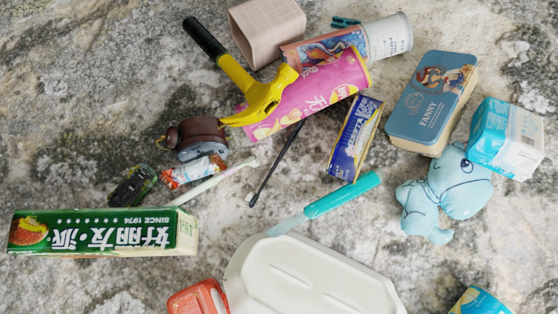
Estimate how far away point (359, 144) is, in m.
0.604
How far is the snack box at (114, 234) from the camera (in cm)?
59.0
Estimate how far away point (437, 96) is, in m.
0.601
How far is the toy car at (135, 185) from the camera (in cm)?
64.9
